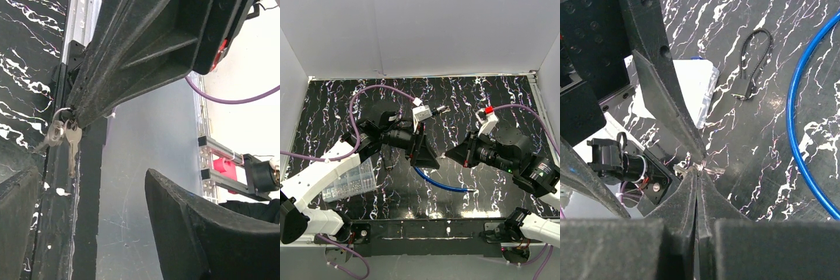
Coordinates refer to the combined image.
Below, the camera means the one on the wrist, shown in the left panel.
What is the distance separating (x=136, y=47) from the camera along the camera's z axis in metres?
0.130

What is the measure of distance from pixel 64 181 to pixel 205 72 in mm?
339

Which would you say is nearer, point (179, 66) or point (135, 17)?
point (135, 17)

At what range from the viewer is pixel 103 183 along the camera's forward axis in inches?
19.54

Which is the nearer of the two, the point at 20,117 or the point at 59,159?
the point at 20,117

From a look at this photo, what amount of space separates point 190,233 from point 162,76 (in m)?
0.099

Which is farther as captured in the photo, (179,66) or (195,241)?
(179,66)

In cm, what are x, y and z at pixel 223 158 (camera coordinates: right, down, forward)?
(27.3, 6.2, 91.0)

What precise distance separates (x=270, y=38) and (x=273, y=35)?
0.022 m

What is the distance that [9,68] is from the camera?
0.406m

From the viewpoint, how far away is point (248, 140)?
175.1 cm

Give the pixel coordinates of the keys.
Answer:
(70, 140)

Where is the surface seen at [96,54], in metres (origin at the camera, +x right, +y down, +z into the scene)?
(-0.021, -0.042, 0.122)

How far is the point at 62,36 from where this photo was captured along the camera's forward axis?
0.521 meters

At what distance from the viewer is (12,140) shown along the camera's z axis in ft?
1.231

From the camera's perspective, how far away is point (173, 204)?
0.098m

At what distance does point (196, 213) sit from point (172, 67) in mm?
100

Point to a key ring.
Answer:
(60, 111)

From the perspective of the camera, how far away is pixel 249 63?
171.3cm
